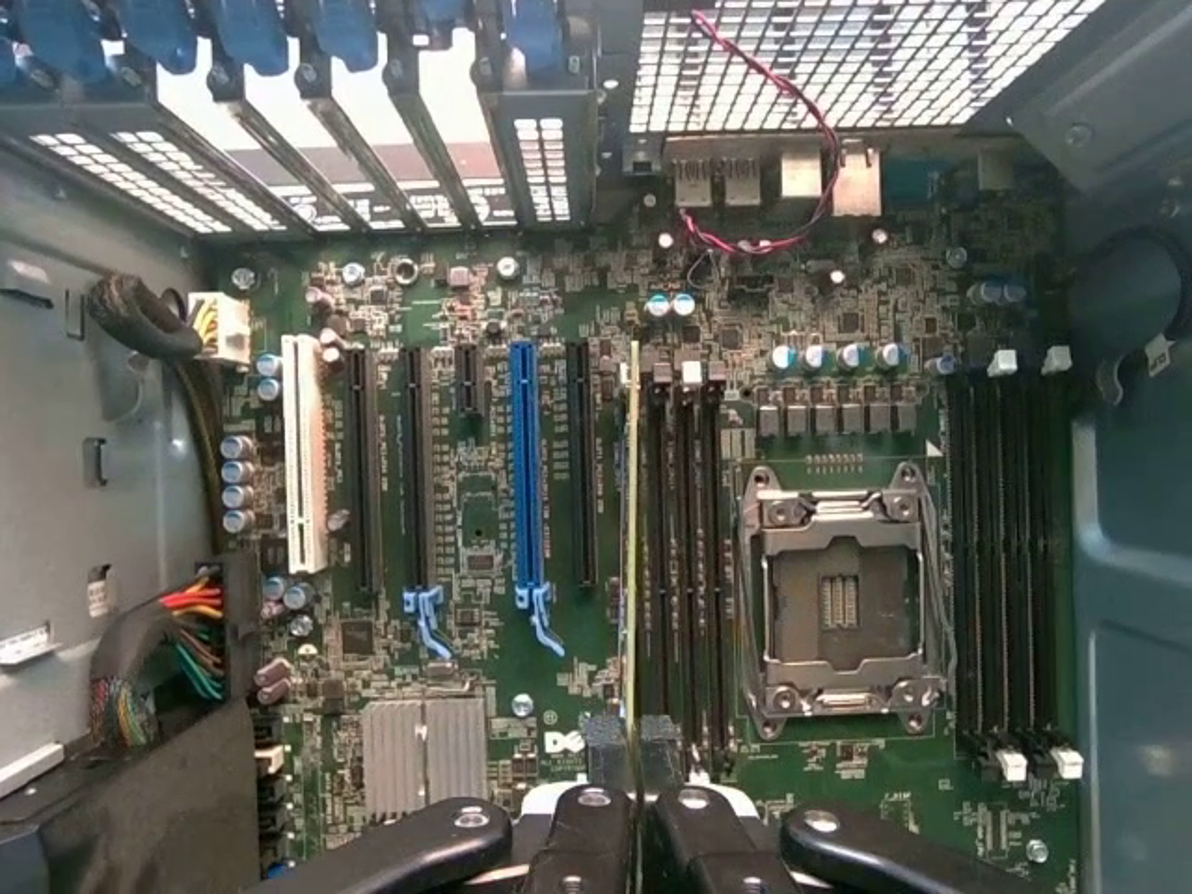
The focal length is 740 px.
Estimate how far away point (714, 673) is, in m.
0.274
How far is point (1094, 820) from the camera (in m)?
0.272
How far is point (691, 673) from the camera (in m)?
0.274
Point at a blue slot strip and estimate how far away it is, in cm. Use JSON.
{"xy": [526, 475], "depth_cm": 27.2}
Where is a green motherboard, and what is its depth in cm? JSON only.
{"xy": [475, 561], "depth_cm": 27.6}
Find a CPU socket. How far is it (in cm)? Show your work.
Location: (839, 595)
Opposite edges: (835, 492), (846, 713)
Span in the image = sqrt((846 - 835)**2 + (713 - 492)**2) = 221 px
Physical span ~ 8.3 cm
Depth = focal length * physical span / span in the image = 740 * 8.3 / 221 = 27.8 cm
